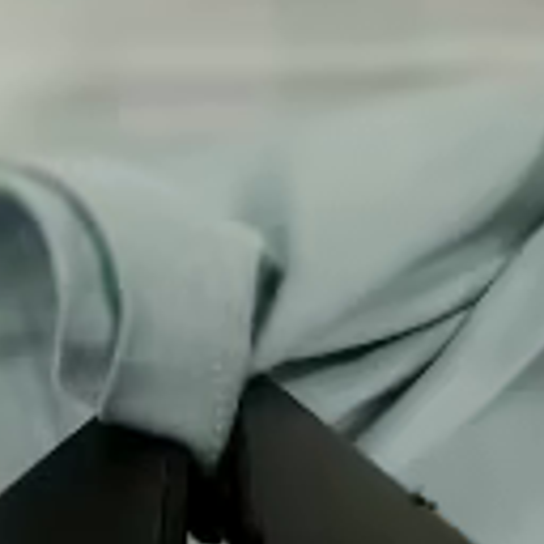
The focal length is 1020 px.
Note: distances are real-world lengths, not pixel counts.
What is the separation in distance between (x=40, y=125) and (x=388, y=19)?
3.39 inches

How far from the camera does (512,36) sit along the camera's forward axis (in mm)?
251

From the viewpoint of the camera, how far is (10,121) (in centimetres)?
22.1

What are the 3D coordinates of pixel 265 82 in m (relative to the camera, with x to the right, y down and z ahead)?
(-0.001, -0.044, 0.236)

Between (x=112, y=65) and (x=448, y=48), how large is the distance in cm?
8.1

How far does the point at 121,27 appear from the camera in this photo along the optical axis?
0.743 ft

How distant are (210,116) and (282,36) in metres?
0.026

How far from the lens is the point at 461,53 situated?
0.811 feet

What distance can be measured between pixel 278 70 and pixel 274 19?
0.012 meters

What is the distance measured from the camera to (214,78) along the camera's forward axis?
23.2 centimetres

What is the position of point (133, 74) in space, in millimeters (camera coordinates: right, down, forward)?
(-31, -45, 228)

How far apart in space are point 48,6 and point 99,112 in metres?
0.026

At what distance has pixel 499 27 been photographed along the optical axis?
0.820 feet

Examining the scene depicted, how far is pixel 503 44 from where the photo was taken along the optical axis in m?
0.250

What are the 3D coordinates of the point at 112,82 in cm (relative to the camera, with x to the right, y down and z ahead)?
(-3.6, -4.2, 22.6)

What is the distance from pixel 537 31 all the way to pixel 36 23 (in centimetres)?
12.1

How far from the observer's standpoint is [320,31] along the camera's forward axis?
0.239 meters

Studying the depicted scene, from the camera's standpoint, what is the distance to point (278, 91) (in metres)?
0.237
